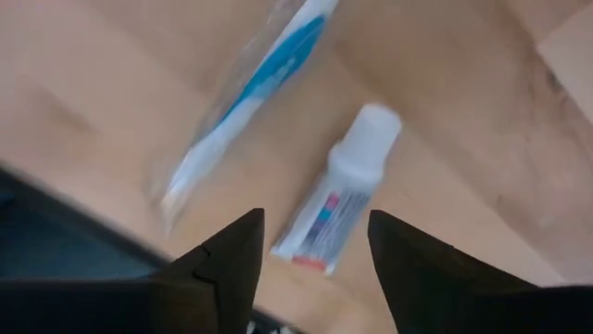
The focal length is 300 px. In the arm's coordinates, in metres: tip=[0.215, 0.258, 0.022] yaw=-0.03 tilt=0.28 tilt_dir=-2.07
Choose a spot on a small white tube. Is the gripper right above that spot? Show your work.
Small white tube: pixel (311, 244)
Where the gripper would land: (326, 176)
Error right in the picture ≈ -0.005 m
Error up in the picture ≈ -0.042 m
Picture right, in the arm's axes = (cos(yaw), sin(yaw)) = (cos(-0.03), sin(-0.03)) = (1.000, -0.030)
Picture up, in the arm's axes = (-sin(yaw), cos(yaw)) = (0.030, 1.000)
Move = error right × picture right + error up × picture up = -0.005 × (1.000, -0.030) + (-0.042) × (0.030, 1.000) = (-0.006, -0.042) m
Target = tip + move = (0.215, 0.258) + (-0.006, -0.042) = (0.209, 0.216) m
Distance to move = √((-0.006)² + (-0.042)²) = 0.042 m
Lined up (within 0.02 m)? 0.042 ≥ 0.02, so no
